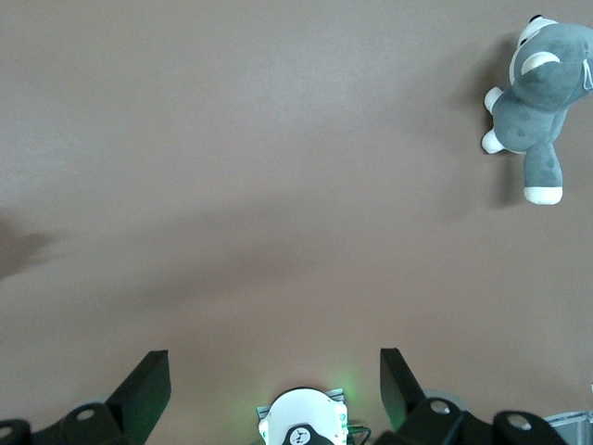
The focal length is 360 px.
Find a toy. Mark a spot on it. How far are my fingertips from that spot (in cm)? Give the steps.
Where the fingertips would meet: pixel (275, 354), depth ≈ 16.4 cm
Toy: pixel (550, 69), depth ≈ 46.3 cm
Forward = object depth - fingertip depth = 46.3 - 16.4 = 29.9 cm
Right of the fingertips ≈ 34.0 cm
Down from the fingertips ≈ -26.2 cm
Straight-line distance = √(forward² + right² + down²) = √(29.9² + 34.0² + (-26.2)²) = 52.3 cm
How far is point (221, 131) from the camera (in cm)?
60.4
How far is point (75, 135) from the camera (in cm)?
59.4
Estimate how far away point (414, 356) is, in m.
0.730
